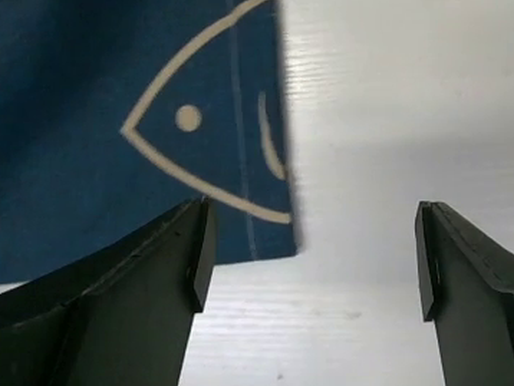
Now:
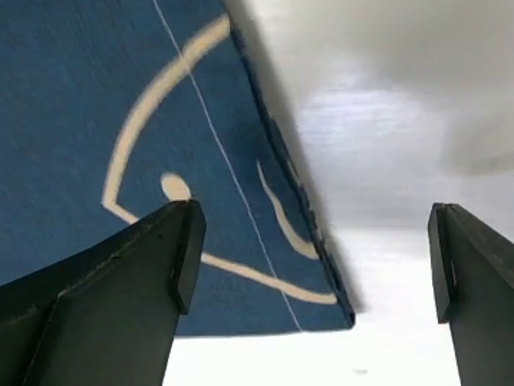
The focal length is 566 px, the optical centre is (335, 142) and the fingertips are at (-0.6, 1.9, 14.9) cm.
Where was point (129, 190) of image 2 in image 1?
[150, 118]
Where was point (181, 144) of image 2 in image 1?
[207, 80]
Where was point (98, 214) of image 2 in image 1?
[113, 139]
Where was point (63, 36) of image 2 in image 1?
out of view
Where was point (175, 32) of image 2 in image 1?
out of view
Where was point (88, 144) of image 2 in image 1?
[133, 75]
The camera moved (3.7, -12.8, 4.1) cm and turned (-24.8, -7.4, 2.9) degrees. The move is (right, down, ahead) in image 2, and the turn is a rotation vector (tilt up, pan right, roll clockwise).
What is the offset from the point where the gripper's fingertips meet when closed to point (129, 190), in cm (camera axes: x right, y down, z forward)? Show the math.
In image 1: (150, 118)
Lens distortion: small
Corrected for the turn = (150, 118) rotated by (24.8, 7.4, -2.9) degrees = (205, -135)
Parallax in y = -135 - 190 = -325 px
Pixels from centre = -135 - 142 = -277 px
Depth = (focal length * move down - pixels from centre * move ahead) / parallax = (566 * (-12.8) - (-277) * 4.1) / (-325) = (-7244.8 - (-1135.7)) / (-325) = -6109.1 / (-325) = 18.8 cm
Right of the camera = (x - centre x) * depth / focal length = (129 - 335) * 18.8 / 566 = -6.8 cm
Down from the camera = (y - centre y) * depth / focal length = (190 - 142) * 18.8 / 566 = 1.6 cm
Offset = (right, down, depth) - fingertips = (-6.8, 1.6, 18.8) - (-0.6, 1.9, 14.9) = (-6.2, -0.3, 3.9) cm
Is that point where the fingertips would close? no
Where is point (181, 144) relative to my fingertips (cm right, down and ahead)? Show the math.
In image 1: (207, 80)
Lens distortion: small
Corrected for the turn = (207, 80) rotated by (24.8, 7.4, -2.9) degrees = (259, -188)
Parallax in y = -188 - 144 = -332 px
Pixels from centre = -188 - 142 = -330 px
Depth = (focal length * move down - pixels from centre * move ahead) / parallax = (566 * (-12.8) - (-330) * 4.1) / (-332) = (-7244.8 - (-1353)) / (-332) = -5891.8 / (-332) = 17.7 cm
Right of the camera = (x - centre x) * depth / focal length = (181 - 335) * 17.7 / 566 = -4.8 cm
Down from the camera = (y - centre y) * depth / focal length = (144 - 142) * 17.7 / 566 = 0.1 cm
Offset = (right, down, depth) - fingertips = (-4.8, 0.1, 17.7) - (-0.6, 1.9, 14.9) = (-4.2, -1.8, 2.8) cm
Is that point where the fingertips would close? no
